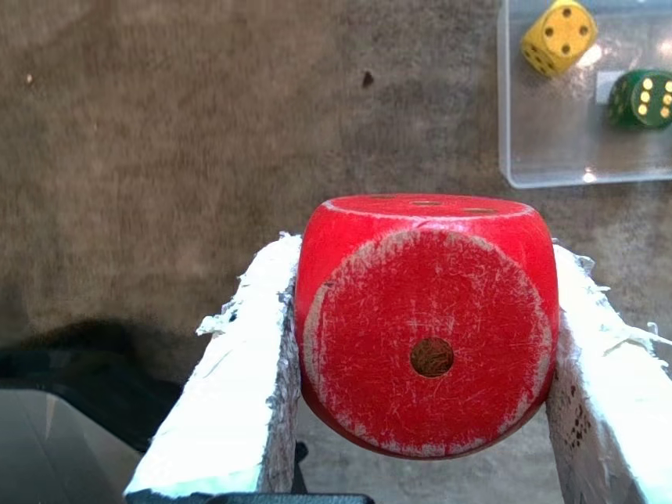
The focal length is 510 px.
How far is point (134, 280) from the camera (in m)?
0.570
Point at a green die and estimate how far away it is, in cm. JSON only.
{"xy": [644, 99], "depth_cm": 46.5}
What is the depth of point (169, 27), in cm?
51.6
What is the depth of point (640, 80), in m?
0.462
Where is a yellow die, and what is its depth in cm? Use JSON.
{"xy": [561, 36], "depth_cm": 45.6}
